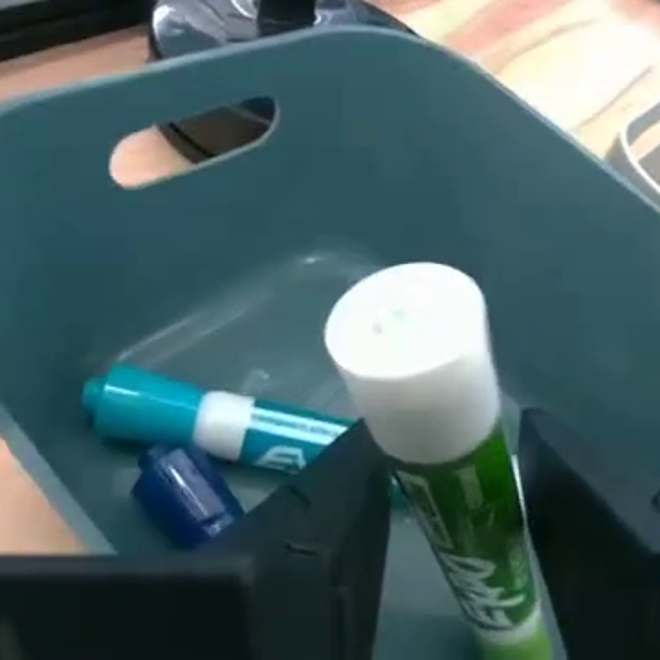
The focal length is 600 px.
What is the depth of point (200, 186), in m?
0.16
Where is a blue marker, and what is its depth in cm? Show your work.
Position in the image: (151, 409)
Endpoints: (208, 451), (220, 392)
Span in the image = √((220 − 208)² + (451 − 392)²) = 60 px
Actual span ≈ 1.6 cm
Distance = focal length × actual span / span in the image = 600 × 1.6 / 60 = 16.0 cm
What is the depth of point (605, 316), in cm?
17.1
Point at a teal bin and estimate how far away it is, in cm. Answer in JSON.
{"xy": [54, 274], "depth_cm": 14.2}
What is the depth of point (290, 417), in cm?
15.8
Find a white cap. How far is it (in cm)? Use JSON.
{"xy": [407, 367], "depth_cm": 6.4}
